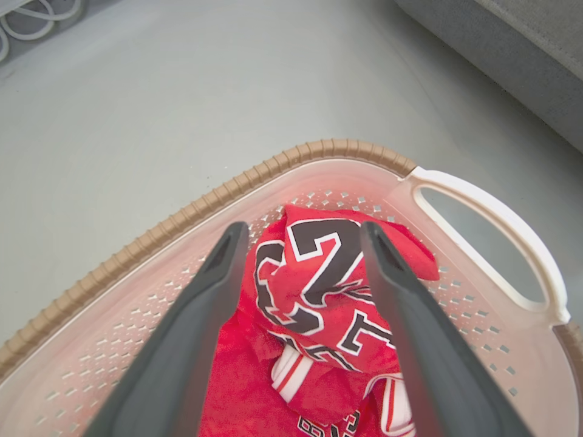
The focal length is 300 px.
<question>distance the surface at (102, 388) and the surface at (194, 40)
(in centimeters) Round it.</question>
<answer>40 cm</answer>
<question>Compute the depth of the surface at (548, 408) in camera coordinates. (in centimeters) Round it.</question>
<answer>15 cm</answer>
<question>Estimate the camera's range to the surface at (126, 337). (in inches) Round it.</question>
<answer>8 in</answer>
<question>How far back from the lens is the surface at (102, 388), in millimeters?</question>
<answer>211 mm</answer>
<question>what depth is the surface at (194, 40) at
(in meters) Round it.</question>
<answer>0.40 m</answer>
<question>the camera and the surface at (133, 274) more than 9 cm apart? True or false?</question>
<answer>true</answer>
